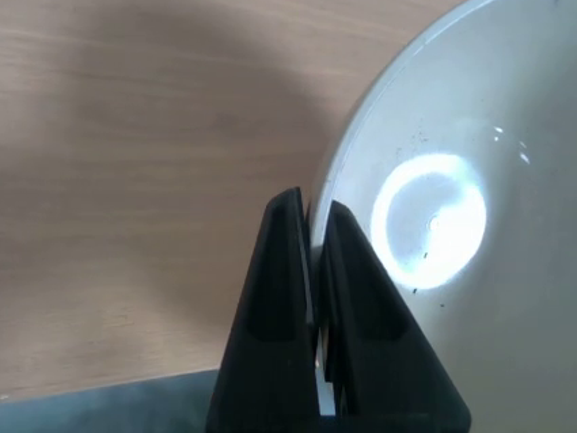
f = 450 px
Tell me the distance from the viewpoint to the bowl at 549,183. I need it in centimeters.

Along the camera's viewing axis, the bowl at 549,183 is 17.5 cm out.

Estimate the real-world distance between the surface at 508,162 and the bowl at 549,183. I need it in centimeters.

A string stretched from the surface at 508,162 to the bowl at 549,183 would measure 1.8 cm.

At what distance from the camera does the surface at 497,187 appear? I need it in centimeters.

The z-distance from the camera to the surface at 497,187 is 17.7 cm.

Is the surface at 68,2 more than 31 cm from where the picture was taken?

nope

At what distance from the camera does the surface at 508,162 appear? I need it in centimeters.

The depth at the surface at 508,162 is 17.4 cm.

